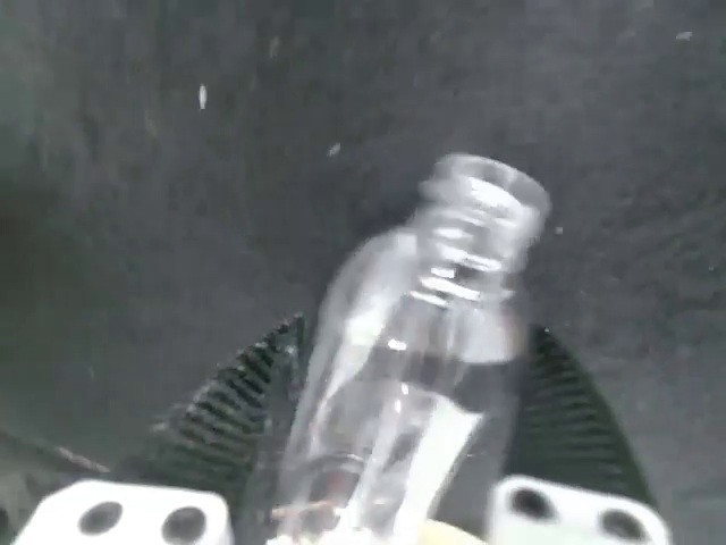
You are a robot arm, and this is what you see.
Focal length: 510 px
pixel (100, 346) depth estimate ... 14.6 centimeters
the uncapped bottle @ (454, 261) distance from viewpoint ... 11.4 centimeters
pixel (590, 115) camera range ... 10.4 centimeters
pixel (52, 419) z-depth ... 16.6 centimeters
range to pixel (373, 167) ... 11.2 centimeters
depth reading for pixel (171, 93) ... 10.5 centimeters
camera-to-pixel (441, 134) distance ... 10.7 centimeters
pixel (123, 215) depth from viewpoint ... 12.2 centimeters
